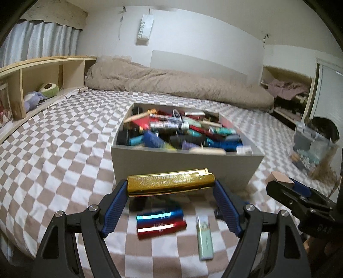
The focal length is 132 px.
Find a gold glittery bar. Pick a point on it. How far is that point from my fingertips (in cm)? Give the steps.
Where the fingertips would meet: pixel (170, 180), depth ≈ 13.1 cm
Gold glittery bar: pixel (169, 182), depth ≈ 11.0 cm
Ahead = object depth - fingertip depth = 11.0 - 13.1 = -2.1 cm
Right of the fingertips ≈ 0.0 cm
Down from the fingertips ≈ -0.4 cm
Distance = √(ahead² + right² + down²) = √((-2.1)² + 0.0² + (-0.4)²) = 2.1 cm
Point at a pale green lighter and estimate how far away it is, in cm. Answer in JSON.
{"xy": [205, 239], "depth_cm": 16.3}
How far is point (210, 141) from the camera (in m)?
0.247
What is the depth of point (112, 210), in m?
0.074
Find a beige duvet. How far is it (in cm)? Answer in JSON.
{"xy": [171, 81], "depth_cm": 102.4}
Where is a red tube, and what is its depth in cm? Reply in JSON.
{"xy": [162, 229], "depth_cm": 17.5}
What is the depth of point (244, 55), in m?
1.114
